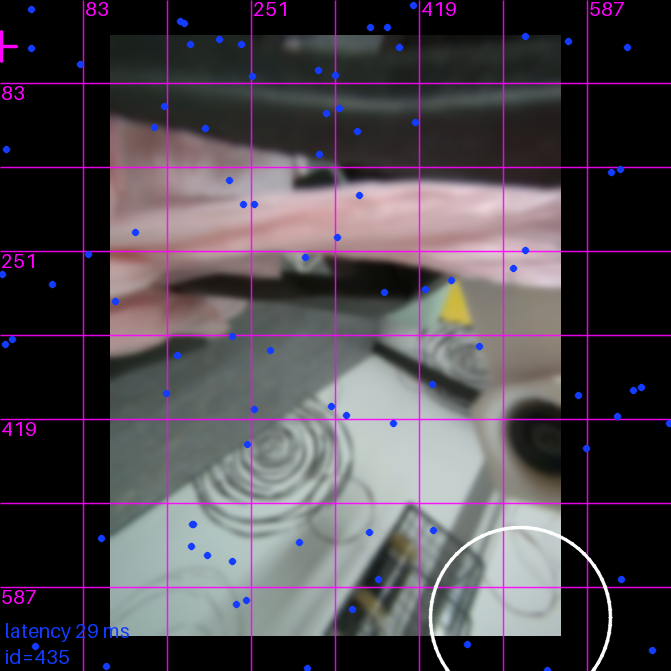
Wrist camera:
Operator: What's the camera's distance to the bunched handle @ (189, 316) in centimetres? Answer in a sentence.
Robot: From the viewpoint of this photo, the bunched handle @ (189, 316) is 8.3cm away.
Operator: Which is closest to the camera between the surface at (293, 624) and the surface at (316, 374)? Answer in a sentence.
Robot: Of the surface at (293, 624) and the surface at (316, 374), the one in front from the camera's view is the surface at (293, 624).
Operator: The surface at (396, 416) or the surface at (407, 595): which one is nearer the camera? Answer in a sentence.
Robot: In the comparison between the surface at (396, 416) and the surface at (407, 595), the closer to the camera is the surface at (407, 595).
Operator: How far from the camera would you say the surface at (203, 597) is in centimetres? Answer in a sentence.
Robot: The surface at (203, 597) has a depth from the camera of 38.3cm.
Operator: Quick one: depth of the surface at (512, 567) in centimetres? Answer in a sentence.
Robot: The surface at (512, 567) is at a depth of 42.3cm.
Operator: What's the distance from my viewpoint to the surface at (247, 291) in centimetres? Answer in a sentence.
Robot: The distance between the camera and the surface at (247, 291) comes out to 8.1cm.
